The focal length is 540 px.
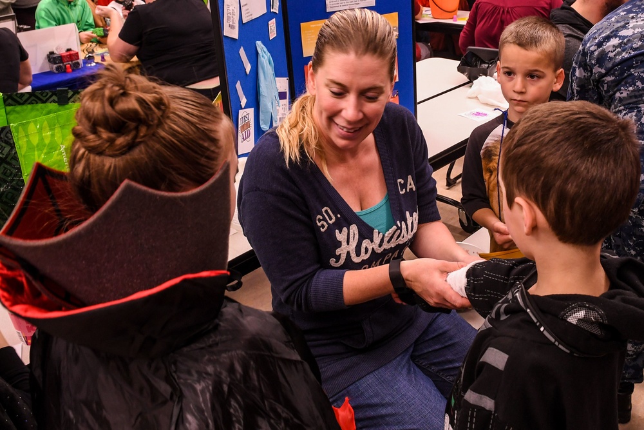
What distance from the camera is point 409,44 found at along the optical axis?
112 inches

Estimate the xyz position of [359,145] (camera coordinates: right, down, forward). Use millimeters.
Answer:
(110, -207, 1613)

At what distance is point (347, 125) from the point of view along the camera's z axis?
4.76ft

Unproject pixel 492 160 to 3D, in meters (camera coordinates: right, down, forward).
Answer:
(0.65, -0.21, 2.06)

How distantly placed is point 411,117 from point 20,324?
4.15ft

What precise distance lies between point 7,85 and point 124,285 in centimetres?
322

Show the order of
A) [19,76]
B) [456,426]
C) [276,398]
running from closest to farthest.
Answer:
[276,398], [456,426], [19,76]

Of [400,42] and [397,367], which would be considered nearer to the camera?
[397,367]

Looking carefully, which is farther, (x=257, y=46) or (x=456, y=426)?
(x=257, y=46)

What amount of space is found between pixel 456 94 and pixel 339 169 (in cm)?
214

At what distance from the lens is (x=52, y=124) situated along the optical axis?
193 centimetres

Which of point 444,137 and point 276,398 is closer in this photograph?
point 276,398

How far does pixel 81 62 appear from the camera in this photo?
14.1ft

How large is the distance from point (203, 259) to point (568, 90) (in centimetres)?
165

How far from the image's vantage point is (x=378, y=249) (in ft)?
5.11

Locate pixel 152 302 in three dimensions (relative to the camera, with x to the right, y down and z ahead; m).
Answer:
(-0.24, 0.12, 0.77)

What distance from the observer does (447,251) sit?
5.47ft

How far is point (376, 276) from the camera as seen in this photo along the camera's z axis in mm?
1438

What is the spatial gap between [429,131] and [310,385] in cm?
218

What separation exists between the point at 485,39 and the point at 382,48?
3.21 m

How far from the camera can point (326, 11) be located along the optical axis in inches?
97.9

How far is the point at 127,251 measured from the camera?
780 mm

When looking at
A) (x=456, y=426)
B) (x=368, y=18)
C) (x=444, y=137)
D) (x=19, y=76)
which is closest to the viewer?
(x=456, y=426)
